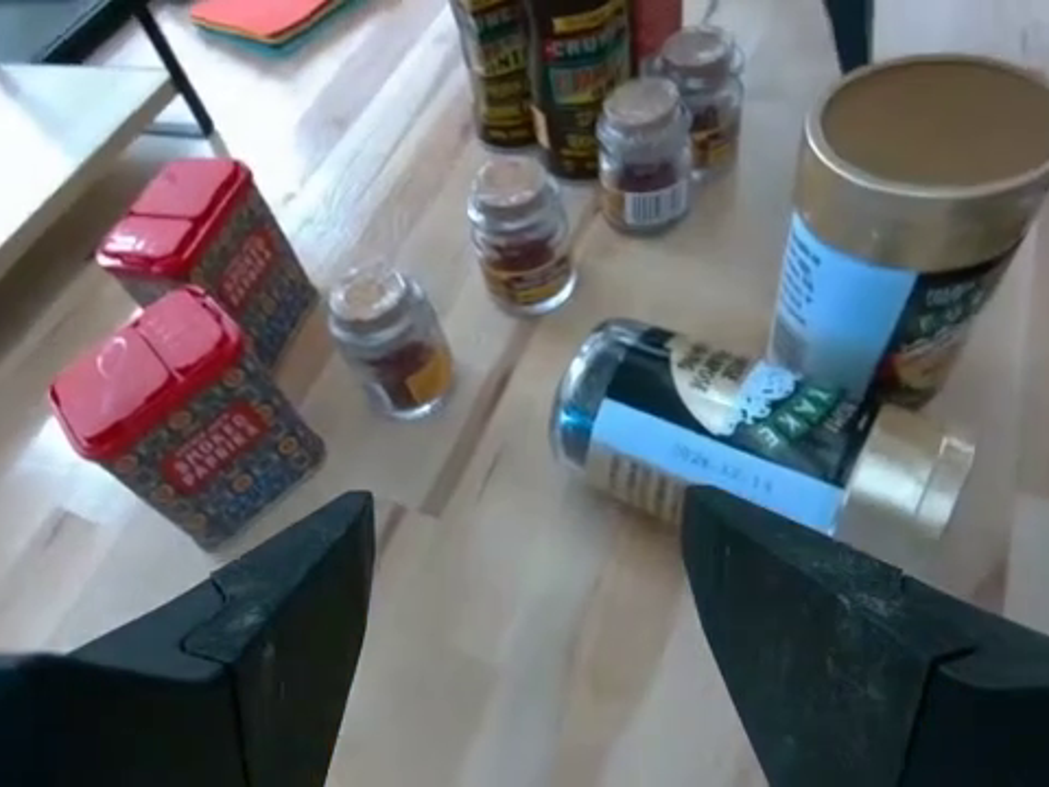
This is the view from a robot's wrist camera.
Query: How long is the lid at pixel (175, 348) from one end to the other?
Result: 2.5 in
